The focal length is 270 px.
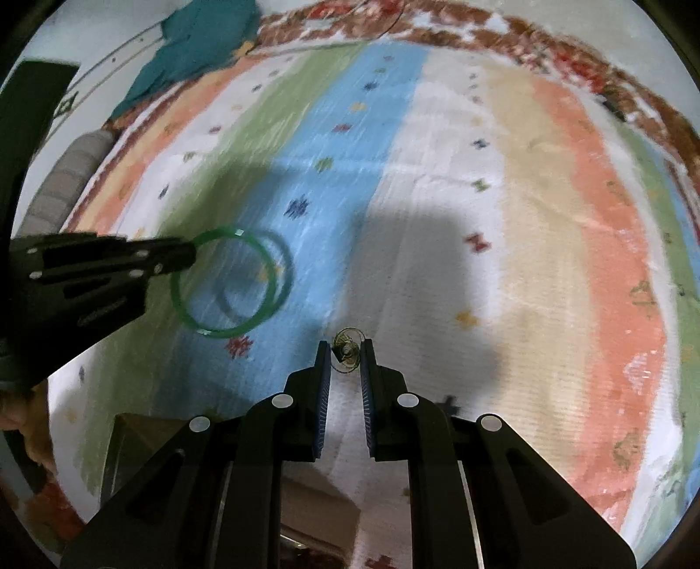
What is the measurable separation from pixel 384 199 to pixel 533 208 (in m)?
0.129

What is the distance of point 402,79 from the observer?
0.948ft

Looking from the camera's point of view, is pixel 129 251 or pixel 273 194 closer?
pixel 129 251

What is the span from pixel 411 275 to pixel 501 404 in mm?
103

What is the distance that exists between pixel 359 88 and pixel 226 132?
184 mm

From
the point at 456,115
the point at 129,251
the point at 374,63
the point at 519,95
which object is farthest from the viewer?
the point at 374,63

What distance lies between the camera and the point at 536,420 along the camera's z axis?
12.5 centimetres

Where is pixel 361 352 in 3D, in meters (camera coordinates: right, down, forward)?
(0.005, 0.029, 0.118)

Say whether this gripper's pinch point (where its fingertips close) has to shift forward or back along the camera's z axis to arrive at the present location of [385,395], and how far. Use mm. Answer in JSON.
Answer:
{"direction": "back", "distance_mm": 45}

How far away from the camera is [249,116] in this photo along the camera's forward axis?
0.955 feet

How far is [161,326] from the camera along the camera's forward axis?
181 millimetres

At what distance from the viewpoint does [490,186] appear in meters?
0.194

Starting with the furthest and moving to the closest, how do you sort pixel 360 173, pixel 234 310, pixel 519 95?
pixel 519 95
pixel 360 173
pixel 234 310

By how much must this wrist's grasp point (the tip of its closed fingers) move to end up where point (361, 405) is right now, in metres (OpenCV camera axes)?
(0.006, 0.034, 0.020)

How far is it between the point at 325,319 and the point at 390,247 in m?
0.067

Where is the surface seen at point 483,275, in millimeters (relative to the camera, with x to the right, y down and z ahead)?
(91, -7, 167)

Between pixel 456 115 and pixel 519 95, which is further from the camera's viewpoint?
pixel 519 95

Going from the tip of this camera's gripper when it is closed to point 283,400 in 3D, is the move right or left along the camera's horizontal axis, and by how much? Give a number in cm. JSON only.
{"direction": "left", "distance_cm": 2.2}

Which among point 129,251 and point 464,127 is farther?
point 464,127

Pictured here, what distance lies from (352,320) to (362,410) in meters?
0.057

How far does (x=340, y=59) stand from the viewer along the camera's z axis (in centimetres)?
34.1

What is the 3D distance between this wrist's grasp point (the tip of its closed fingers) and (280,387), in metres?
0.061

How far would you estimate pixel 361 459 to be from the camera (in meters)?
0.135

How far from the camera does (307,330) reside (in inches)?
6.79

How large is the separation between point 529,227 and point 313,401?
0.651 feet

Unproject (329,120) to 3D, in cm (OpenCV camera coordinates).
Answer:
(-2.2, -18.6, 26.1)

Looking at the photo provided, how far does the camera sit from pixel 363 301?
0.571ft
